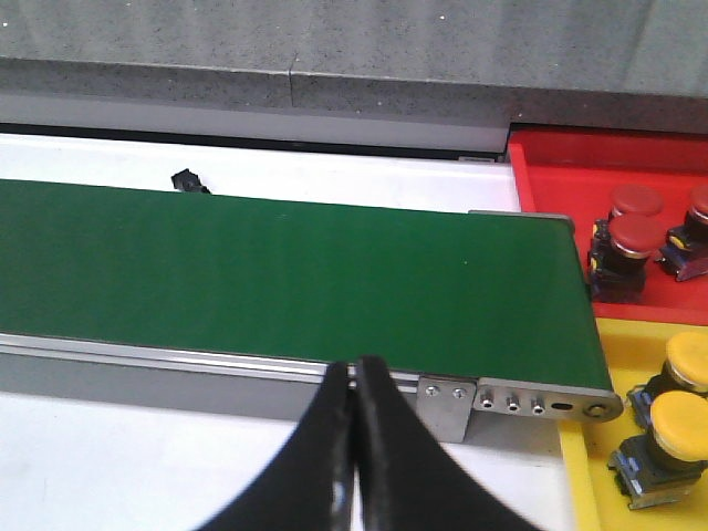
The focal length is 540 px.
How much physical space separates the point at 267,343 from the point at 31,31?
0.498 m

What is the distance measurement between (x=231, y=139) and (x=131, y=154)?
11.0 cm

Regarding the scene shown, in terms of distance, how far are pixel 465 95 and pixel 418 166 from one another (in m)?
0.091

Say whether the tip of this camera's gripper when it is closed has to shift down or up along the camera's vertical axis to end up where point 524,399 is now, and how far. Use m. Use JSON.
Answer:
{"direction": "down", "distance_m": 0.052}

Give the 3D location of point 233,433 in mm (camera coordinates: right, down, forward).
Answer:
(-77, 120, 363)

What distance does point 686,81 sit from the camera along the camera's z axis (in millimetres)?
521

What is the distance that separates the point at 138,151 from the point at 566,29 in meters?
0.494

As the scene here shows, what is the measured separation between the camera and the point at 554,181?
0.560m

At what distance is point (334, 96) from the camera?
1.785 feet

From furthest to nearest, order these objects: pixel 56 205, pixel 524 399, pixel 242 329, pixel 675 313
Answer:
1. pixel 56 205
2. pixel 675 313
3. pixel 242 329
4. pixel 524 399

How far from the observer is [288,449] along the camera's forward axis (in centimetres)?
7.9

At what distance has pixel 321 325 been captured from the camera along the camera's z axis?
34.0 centimetres

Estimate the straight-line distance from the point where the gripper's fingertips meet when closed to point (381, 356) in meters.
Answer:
0.210

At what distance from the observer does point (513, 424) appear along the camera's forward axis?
1.206 feet

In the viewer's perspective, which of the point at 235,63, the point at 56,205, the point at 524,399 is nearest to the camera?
the point at 524,399

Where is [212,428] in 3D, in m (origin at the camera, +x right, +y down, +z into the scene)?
(-0.092, 0.117, 0.365)

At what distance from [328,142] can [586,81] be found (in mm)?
266

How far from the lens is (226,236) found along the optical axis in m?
0.400

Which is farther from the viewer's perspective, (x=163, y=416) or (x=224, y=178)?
(x=224, y=178)

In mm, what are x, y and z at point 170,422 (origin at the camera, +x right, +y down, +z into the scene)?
(-121, 114, 369)

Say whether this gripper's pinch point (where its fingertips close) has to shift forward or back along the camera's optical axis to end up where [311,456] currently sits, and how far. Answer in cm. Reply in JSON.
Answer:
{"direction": "back", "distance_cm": 4.0}

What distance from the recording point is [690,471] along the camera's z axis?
0.971 ft

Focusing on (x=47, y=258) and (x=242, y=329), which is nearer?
(x=242, y=329)

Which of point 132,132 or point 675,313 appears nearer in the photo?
point 675,313

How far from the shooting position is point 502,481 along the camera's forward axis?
0.341 m

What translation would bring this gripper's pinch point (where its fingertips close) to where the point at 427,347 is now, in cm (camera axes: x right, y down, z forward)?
(4.3, 2.5, 21.2)

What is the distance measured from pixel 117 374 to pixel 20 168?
350 mm
